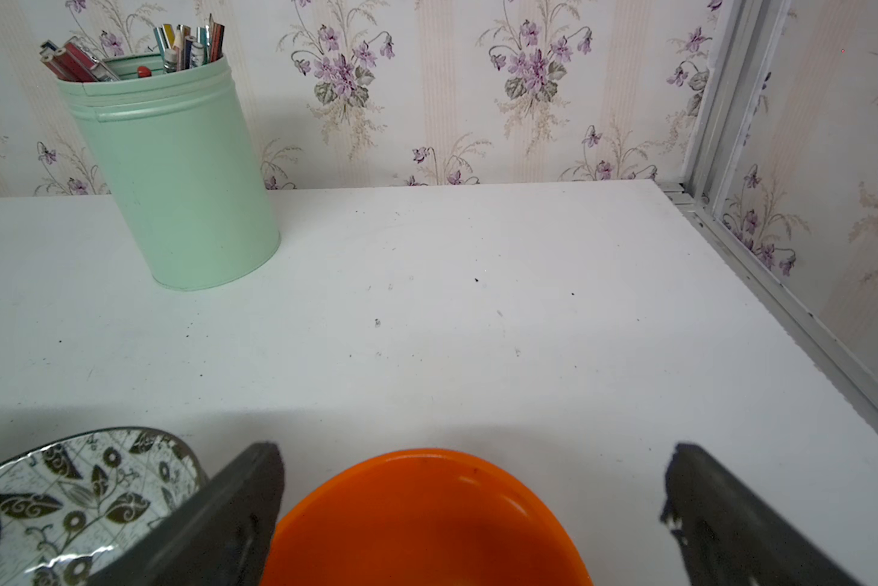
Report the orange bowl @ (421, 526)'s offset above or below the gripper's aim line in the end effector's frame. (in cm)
Shift 7.6 centimeters down.
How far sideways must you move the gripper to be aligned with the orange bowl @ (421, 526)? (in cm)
1.7 centimeters to the left.
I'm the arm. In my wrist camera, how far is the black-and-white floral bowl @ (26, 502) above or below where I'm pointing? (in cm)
Moving 6.7 centimeters down aligns it.
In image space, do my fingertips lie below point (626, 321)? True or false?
True.
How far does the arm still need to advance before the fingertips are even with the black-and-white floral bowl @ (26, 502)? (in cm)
Roughly 3.2 centimeters ahead of the tips.
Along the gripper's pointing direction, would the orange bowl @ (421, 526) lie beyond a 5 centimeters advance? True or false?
false
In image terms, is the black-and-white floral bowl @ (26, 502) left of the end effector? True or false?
true
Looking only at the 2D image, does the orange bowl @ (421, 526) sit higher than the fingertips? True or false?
False.
